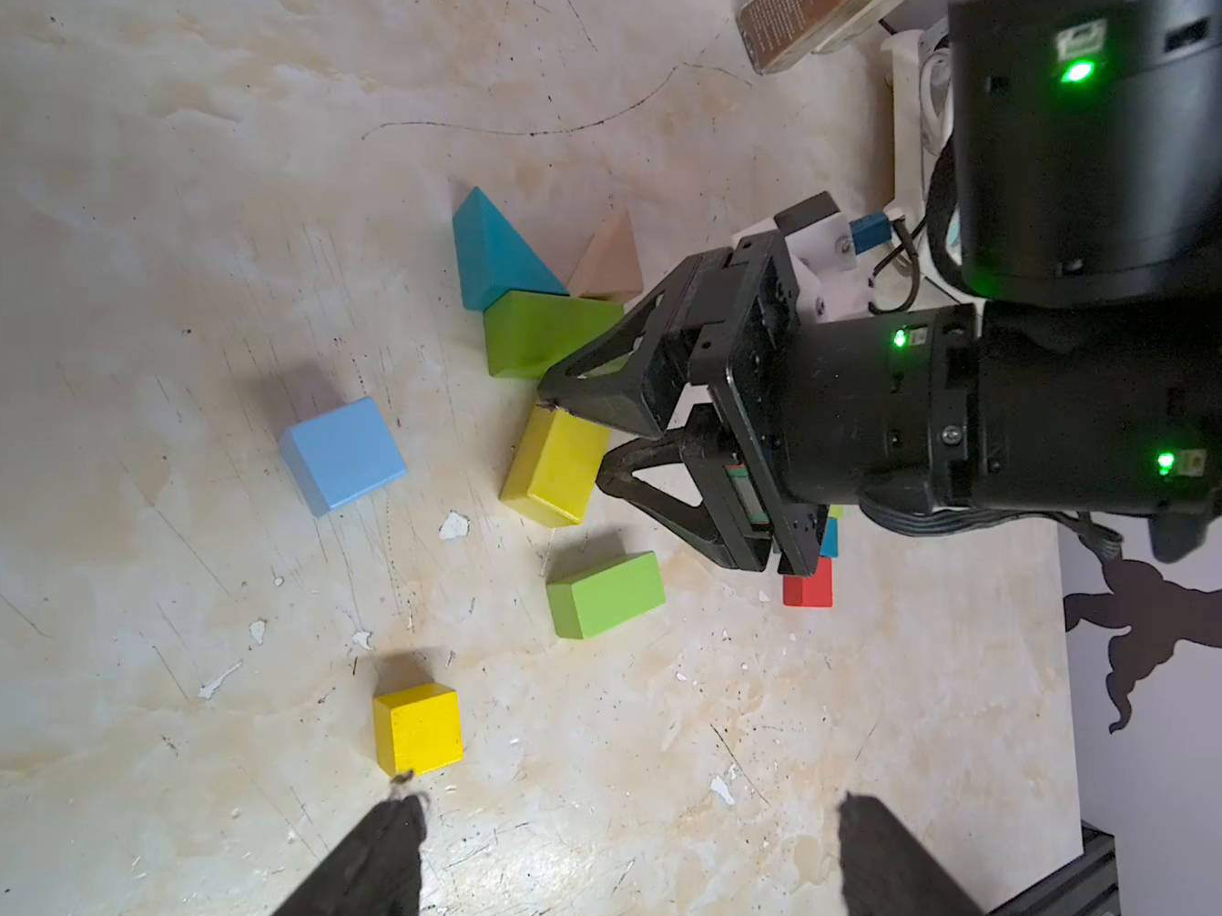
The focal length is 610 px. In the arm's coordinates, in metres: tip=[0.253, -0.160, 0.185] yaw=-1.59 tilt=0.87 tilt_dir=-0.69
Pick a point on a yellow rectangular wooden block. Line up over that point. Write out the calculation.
Yellow rectangular wooden block: pixel (554, 463)
Where the gripper would land: (352, 699)
Error right in the picture ≈ 0.071 m
Error up in the picture ≈ 0.089 m
Picture right, in the arm's axes = (cos(yaw), sin(yaw)) = (cos(-1.59), sin(-1.59)) = (-0.019, -1.000)
Picture up, in the arm's axes = (-sin(yaw), cos(yaw)) = (1.000, -0.019)
Move = error right * picture right + error up * picture up = 0.071 * (-0.019, -1.000) + 0.089 * (1.000, -0.019) = (0.088, -0.073) m
New position = tip + move = (0.253, -0.160) + (0.088, -0.073) = (0.341, -0.233) m
Distance to move = sqrt(0.088^2 + (-0.073)^2) = 0.114 m
Already lined up (within 0.02 m)? 0.114 >= 0.02, so no
